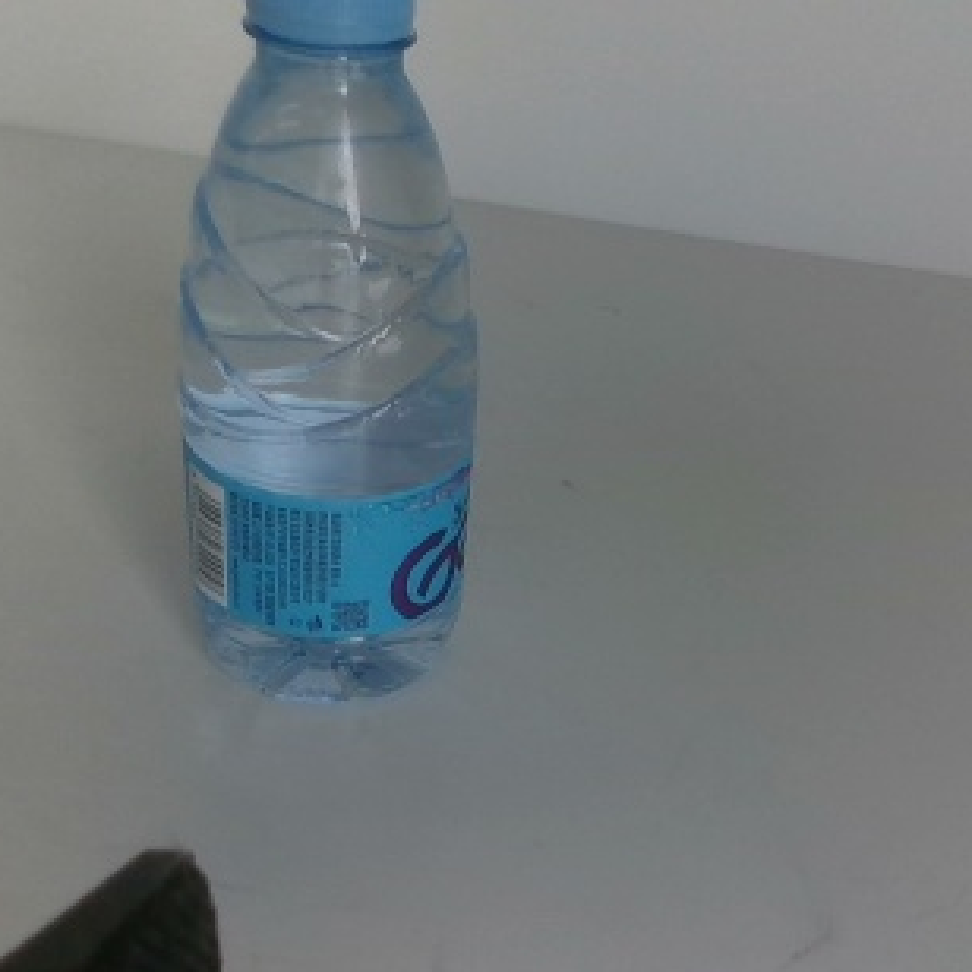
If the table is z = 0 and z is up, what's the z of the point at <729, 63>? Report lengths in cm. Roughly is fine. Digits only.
8
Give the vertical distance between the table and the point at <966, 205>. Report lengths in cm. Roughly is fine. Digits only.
4
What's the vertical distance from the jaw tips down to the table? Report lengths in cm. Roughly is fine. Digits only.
13
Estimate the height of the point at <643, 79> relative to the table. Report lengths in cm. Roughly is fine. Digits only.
7
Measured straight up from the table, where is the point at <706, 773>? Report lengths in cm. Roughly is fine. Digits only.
0
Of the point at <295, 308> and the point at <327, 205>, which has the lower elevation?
point at <295, 308>
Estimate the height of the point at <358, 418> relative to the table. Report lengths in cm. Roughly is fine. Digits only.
8
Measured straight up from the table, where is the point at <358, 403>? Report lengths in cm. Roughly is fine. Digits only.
8
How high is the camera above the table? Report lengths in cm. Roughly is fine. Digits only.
22
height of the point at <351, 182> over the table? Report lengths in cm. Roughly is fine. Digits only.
13
